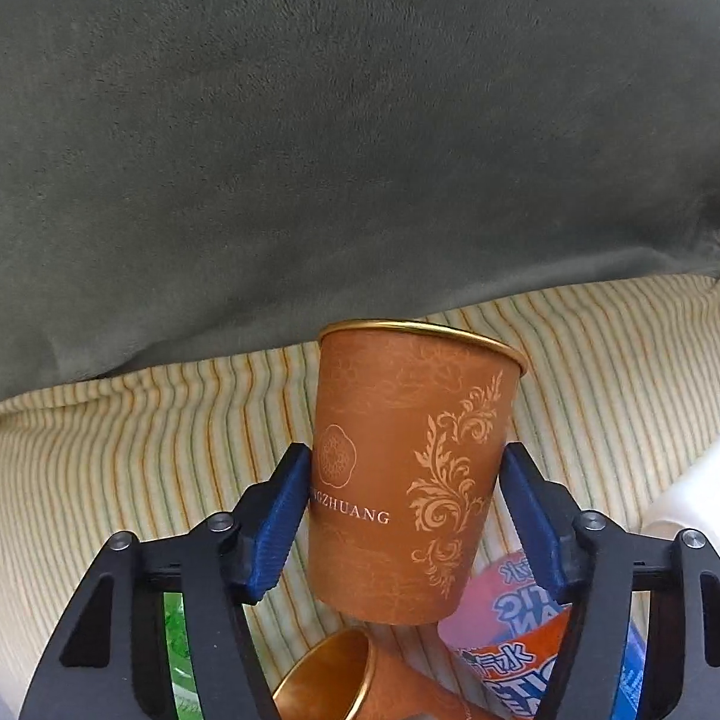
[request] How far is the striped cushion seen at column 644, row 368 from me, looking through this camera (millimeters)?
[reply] approx. 171 mm
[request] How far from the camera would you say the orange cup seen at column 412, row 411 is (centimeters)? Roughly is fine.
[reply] approx. 9 cm
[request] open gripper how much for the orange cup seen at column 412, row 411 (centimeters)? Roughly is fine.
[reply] approx. 5 cm
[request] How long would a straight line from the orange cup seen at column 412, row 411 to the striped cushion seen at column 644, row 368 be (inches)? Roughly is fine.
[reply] approx. 6 in
